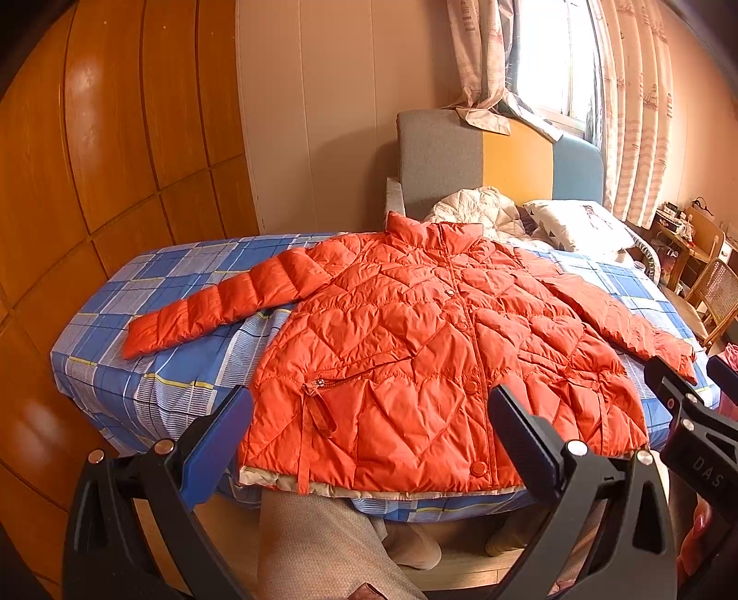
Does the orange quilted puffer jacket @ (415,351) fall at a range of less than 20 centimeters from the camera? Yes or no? no
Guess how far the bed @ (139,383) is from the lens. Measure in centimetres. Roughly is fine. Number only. 34
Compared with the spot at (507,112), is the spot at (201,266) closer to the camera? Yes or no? yes
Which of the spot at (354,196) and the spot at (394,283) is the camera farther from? spot at (354,196)
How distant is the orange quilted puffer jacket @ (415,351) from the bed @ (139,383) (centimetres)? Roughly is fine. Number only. 44
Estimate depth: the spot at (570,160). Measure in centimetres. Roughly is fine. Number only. 100
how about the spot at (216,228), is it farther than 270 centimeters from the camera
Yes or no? no
